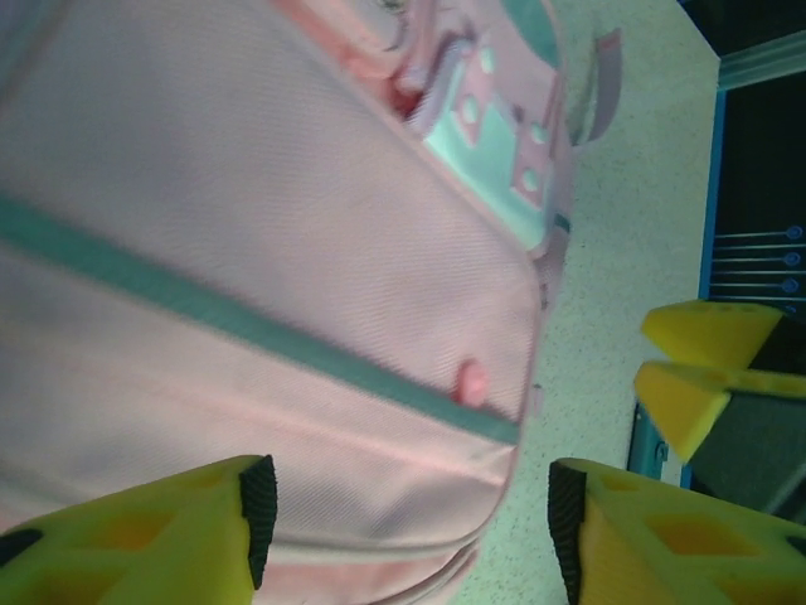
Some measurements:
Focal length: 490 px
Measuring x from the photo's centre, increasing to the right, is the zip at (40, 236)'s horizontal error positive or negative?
negative
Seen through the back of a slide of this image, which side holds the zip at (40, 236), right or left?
right
